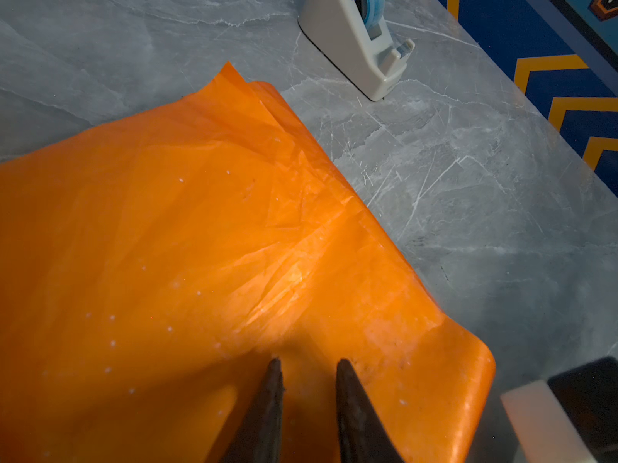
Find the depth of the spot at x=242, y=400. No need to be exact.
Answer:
That's 0.09 metres.
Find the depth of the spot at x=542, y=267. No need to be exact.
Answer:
That's 0.28 metres.
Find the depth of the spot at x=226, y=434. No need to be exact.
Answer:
That's 0.09 metres.
